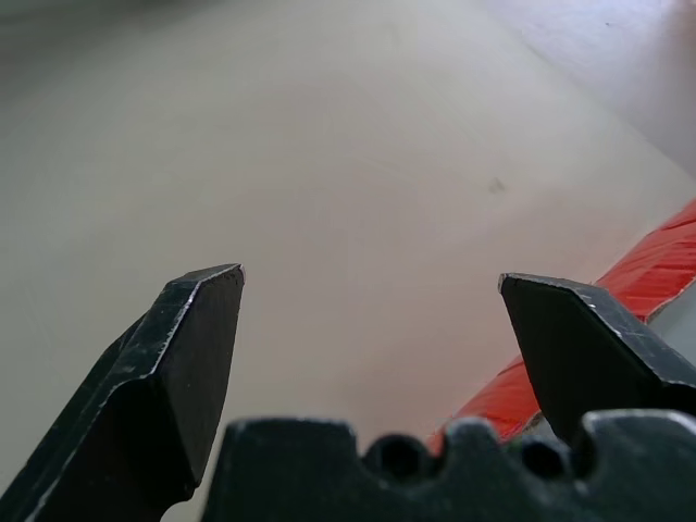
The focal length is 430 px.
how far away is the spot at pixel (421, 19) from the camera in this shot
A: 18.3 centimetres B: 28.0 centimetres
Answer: B
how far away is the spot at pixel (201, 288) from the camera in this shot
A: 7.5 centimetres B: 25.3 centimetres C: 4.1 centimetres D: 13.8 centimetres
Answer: A
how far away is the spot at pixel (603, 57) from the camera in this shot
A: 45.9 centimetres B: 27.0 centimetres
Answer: B
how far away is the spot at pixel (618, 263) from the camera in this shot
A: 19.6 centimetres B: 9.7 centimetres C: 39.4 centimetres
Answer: A
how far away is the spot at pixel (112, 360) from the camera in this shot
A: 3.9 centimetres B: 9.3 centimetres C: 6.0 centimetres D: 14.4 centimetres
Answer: C
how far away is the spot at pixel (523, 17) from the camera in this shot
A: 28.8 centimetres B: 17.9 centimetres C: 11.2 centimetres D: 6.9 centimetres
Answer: A
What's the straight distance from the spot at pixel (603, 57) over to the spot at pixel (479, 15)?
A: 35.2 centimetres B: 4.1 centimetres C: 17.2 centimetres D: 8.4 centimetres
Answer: D
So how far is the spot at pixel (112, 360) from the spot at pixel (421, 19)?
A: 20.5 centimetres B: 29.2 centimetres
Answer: B
